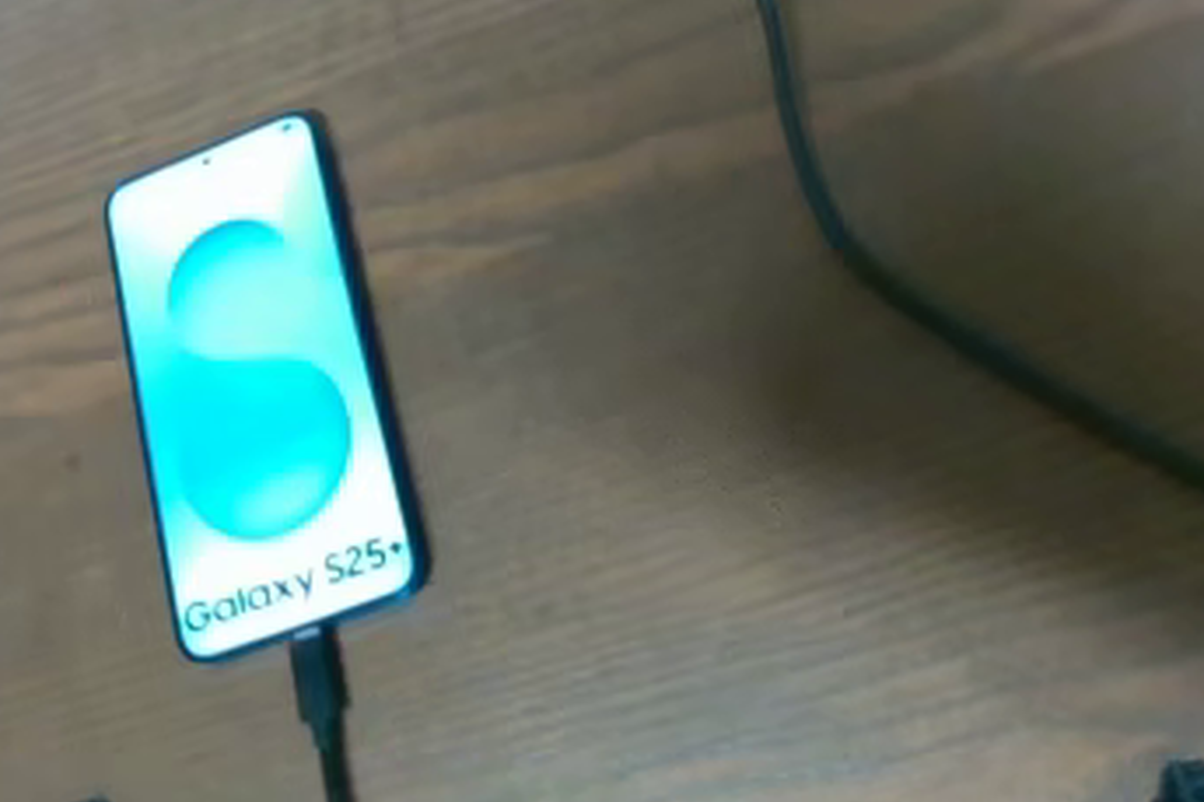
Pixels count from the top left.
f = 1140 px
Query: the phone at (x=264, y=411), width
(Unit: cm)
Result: Something like 7.4 cm.
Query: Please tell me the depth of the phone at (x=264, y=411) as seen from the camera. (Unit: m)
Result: Around 0.327 m.
